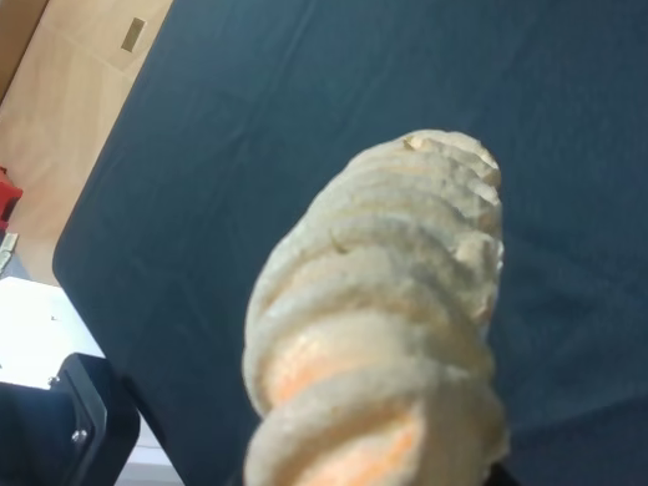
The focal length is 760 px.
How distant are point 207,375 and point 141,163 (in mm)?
251

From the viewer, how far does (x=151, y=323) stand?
0.59 m

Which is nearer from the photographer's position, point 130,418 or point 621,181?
point 621,181

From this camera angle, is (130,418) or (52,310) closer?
(130,418)

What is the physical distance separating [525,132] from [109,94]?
144.24 inches

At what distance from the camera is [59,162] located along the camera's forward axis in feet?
13.05

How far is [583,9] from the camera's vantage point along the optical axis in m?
0.37

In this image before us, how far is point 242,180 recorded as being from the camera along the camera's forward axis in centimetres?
55.1

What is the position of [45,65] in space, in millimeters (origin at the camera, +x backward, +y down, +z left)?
(-4507, -1046, 1637)

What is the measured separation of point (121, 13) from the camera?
395.2 cm

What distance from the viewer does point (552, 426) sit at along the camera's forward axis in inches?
12.69

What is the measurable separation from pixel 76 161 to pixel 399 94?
3631 mm

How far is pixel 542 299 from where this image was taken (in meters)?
0.34

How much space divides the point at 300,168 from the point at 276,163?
31mm

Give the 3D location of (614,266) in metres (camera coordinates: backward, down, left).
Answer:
(-0.323, 0.010, -0.123)

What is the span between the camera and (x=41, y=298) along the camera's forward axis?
2.00m

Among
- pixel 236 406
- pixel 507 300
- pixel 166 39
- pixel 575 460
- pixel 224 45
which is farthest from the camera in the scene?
pixel 166 39

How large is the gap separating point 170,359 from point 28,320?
146.5 cm

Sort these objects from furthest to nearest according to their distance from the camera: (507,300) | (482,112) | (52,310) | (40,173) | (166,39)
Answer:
(40,173), (52,310), (166,39), (482,112), (507,300)

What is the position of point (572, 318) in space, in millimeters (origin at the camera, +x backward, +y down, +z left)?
(-330, 33, -108)

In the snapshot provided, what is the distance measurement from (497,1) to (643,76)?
0.343ft

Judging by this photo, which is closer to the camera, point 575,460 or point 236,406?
point 575,460

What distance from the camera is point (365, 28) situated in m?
0.49
